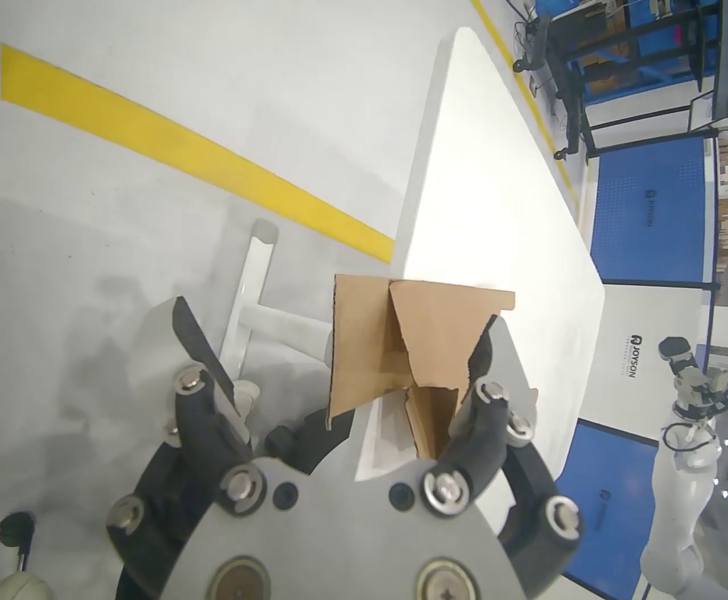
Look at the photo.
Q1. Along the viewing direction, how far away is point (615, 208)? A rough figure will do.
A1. Roughly 271 cm

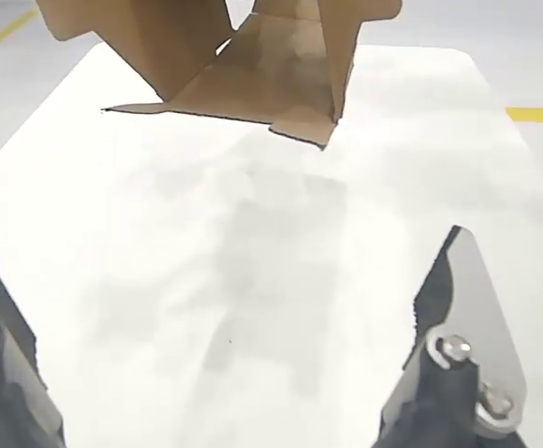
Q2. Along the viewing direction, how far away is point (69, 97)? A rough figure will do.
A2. Roughly 57 cm

